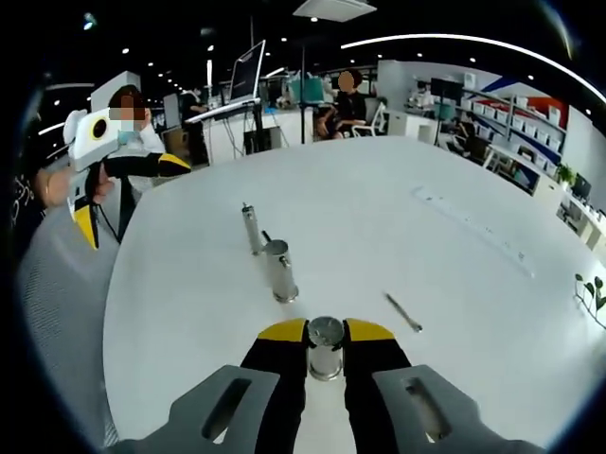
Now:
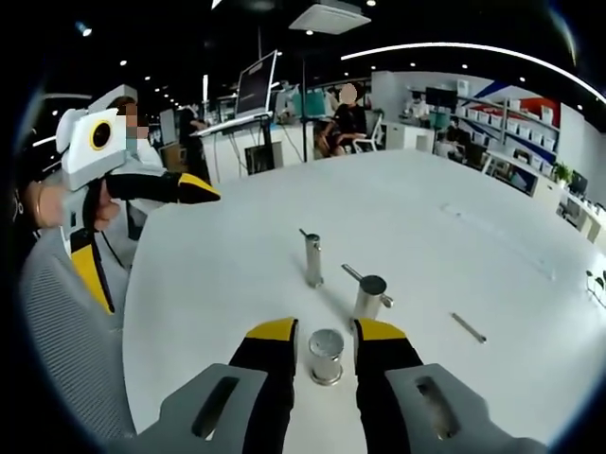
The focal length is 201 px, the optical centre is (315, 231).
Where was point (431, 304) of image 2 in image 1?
[365, 281]
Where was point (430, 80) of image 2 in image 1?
[437, 72]
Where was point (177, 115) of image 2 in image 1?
[180, 100]
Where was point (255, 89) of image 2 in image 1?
[246, 77]
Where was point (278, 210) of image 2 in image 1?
[250, 190]
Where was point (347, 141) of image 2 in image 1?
[347, 127]
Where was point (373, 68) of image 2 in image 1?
[379, 57]
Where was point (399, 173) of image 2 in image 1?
[379, 158]
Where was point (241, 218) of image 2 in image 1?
[217, 196]
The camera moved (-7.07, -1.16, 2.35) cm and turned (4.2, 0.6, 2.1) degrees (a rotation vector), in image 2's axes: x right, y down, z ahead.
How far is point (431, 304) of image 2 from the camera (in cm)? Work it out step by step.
Match in image 1: (365, 281)
Lens distortion: too large to triangulate
Estimated depth ≈ 18.1 cm
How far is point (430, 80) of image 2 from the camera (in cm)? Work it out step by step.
Match in image 1: (437, 72)
Lens distortion: too large to triangulate
Estimated depth ≈ 344.7 cm
